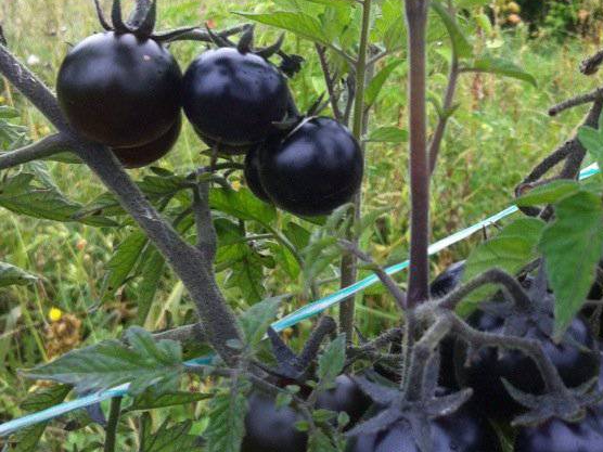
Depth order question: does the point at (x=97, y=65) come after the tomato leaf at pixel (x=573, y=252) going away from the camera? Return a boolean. True
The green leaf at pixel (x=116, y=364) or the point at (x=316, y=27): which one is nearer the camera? The green leaf at pixel (x=116, y=364)
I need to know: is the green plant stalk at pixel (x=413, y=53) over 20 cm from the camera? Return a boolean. True
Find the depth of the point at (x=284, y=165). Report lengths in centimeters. 54.8 cm
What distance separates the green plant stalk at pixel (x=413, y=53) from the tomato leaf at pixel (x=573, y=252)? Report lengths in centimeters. 8.4 cm
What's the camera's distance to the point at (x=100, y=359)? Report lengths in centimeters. 46.3 cm
